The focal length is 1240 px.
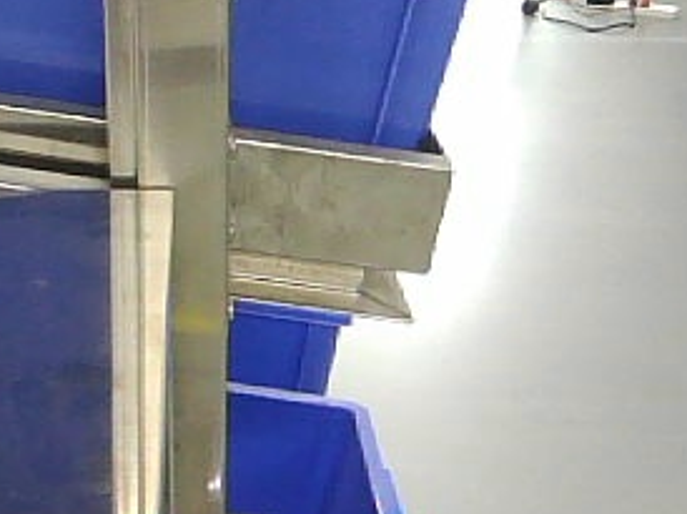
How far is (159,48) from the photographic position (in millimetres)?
620

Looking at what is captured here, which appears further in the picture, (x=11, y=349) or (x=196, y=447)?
(x=196, y=447)

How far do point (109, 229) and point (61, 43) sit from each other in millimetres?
167

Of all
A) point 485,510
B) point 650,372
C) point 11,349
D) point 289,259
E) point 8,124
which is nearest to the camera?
point 11,349

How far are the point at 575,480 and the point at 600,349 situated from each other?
0.409 m

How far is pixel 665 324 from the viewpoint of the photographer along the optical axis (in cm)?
229.7

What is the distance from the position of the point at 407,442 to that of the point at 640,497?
33.5cm

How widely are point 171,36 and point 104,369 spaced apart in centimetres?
21.6

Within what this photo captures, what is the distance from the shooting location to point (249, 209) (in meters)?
0.718

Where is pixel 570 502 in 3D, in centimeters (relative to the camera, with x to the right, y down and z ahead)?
(31.5, 34.6, 178.3)

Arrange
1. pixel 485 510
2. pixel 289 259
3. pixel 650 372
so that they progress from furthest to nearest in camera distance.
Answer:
pixel 650 372
pixel 485 510
pixel 289 259

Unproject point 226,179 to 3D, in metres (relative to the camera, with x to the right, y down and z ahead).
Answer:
(-0.061, -0.041, 0.653)

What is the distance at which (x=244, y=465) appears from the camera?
130.4cm

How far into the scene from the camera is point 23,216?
0.594 meters

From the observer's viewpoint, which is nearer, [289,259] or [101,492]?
[101,492]

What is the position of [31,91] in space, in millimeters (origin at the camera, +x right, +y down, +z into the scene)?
(-181, -97, 714)

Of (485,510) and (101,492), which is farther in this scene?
(485,510)

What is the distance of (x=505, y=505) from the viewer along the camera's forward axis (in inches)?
69.50

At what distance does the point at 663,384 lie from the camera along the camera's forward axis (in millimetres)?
2103

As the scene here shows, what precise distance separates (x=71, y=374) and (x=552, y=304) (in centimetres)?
194.3

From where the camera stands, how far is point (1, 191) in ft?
2.052

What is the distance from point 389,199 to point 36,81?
216 mm

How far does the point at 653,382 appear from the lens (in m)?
2.109
